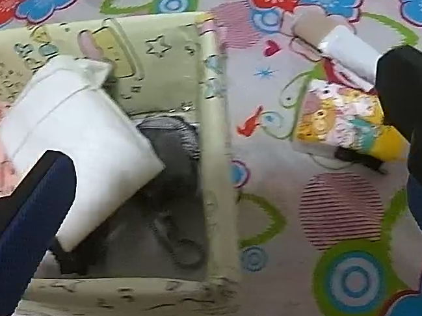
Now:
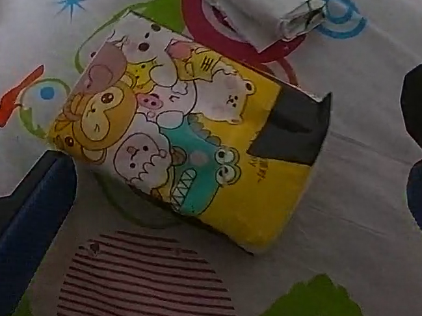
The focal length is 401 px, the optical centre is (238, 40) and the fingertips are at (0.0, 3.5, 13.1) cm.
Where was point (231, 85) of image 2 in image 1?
[367, 102]
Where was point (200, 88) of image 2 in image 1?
[356, 104]
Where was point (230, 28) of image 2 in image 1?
[350, 82]
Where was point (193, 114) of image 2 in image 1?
[357, 114]
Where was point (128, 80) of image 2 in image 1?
[325, 105]
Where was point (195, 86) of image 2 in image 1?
[353, 104]
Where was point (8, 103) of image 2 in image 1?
[251, 124]
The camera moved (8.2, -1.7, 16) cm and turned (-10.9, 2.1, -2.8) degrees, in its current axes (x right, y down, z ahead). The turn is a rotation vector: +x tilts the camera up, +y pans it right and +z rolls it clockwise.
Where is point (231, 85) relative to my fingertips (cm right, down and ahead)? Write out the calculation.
Same point in image 1: (367, 102)
Lens distortion: too large to triangulate
Depth ≈ 11.5 cm
Right of the camera = (x - centre x) × depth / focal length = (231 - 238) × 11.5 / 401 = -0.2 cm
Down from the camera = (y - centre y) × depth / focal length = (85 - 40) × 11.5 / 401 = 1.3 cm
Offset = (right, down, depth) - fingertips = (-0.2, 1.3, 11.5) - (0.0, 3.5, 13.1) = (-0.2, -2.2, -1.6) cm
If I closed now, would that point be between the fingertips? no
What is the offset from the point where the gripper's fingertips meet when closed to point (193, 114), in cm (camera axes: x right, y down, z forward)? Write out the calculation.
Same point in image 1: (357, 114)
Lens distortion: too large to triangulate
Depth ≈ 10.9 cm
Right of the camera = (x - centre x) × depth / focal length = (193 - 238) × 10.9 / 401 = -1.2 cm
Down from the camera = (y - centre y) × depth / focal length = (114 - 40) × 10.9 / 401 = 2.0 cm
Offset = (right, down, depth) - fingertips = (-1.2, 2.0, 10.9) - (0.0, 3.5, 13.1) = (-1.2, -1.5, -2.2) cm
If I closed now, would that point be between the fingertips? no
